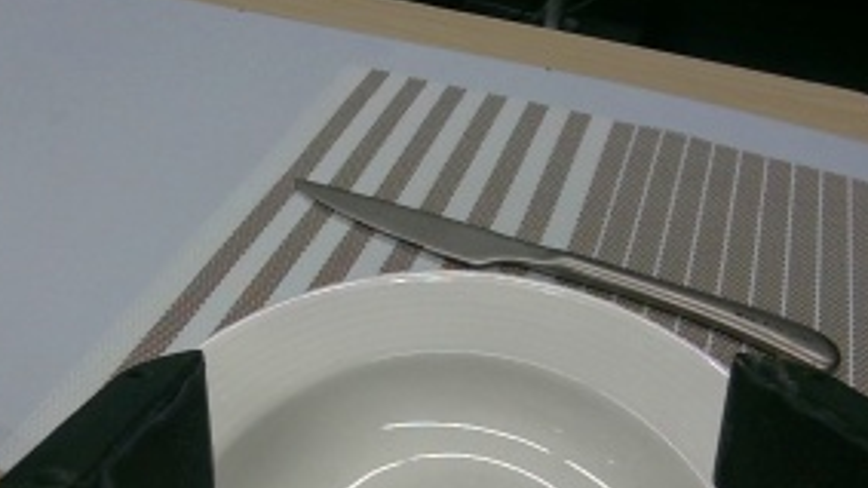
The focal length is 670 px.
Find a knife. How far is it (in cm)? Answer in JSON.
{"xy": [556, 262], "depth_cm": 27.3}
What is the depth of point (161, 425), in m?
0.068
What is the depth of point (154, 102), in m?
0.355
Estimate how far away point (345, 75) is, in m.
0.372
